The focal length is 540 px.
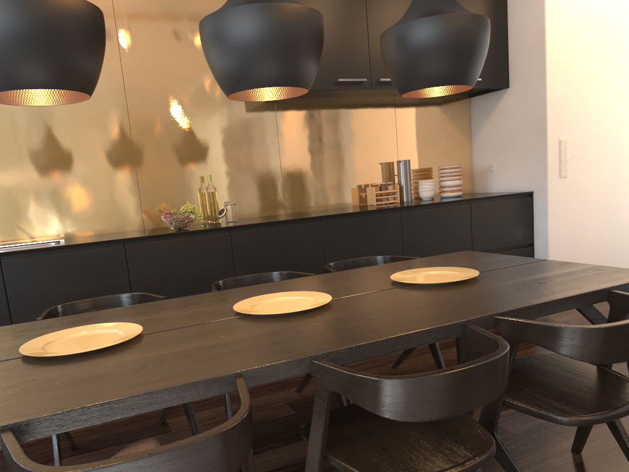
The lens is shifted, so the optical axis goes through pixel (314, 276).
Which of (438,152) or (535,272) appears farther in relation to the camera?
(438,152)

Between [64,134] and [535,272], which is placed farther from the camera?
[64,134]

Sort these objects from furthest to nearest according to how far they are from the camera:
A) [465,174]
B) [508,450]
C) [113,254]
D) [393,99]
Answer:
[465,174]
[393,99]
[113,254]
[508,450]

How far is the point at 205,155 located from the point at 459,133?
232 cm

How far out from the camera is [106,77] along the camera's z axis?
361 cm

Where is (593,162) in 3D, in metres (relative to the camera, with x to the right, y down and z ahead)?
(2.26, -0.93, 4.41)

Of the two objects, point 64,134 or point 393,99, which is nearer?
point 64,134

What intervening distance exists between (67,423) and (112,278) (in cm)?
208

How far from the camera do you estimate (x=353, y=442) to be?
1483 millimetres

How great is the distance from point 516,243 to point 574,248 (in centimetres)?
52

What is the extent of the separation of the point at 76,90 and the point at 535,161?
371 centimetres

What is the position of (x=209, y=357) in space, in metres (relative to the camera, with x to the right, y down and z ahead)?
(-0.28, 0.21, 1.43)

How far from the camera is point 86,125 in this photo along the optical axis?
11.8ft

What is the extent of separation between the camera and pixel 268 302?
2046mm

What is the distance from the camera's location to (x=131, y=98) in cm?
369

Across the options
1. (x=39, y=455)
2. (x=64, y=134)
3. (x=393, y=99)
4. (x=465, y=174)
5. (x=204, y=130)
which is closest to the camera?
(x=39, y=455)

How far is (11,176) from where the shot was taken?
3.44 m

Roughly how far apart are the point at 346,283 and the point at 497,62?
3.02 metres

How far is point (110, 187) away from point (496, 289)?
2778mm

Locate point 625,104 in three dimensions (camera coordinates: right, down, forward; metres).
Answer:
(2.57, -1.43, 4.49)

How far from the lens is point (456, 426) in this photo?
153cm

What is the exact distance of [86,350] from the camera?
1546mm

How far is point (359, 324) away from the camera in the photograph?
1618 millimetres
